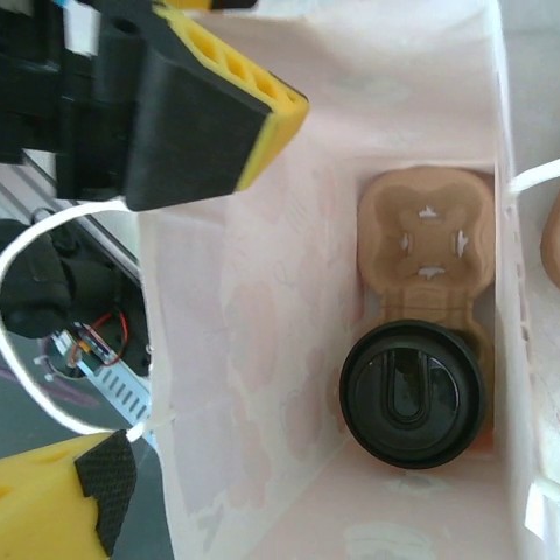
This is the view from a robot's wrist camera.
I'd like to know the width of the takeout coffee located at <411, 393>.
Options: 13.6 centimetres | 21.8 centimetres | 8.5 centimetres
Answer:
8.5 centimetres
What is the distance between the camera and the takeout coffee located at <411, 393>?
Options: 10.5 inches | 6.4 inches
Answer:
10.5 inches
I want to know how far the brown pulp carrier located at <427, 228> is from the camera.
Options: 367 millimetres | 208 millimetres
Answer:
367 millimetres
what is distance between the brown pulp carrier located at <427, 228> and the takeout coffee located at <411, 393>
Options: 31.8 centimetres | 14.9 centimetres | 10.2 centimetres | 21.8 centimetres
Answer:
14.9 centimetres
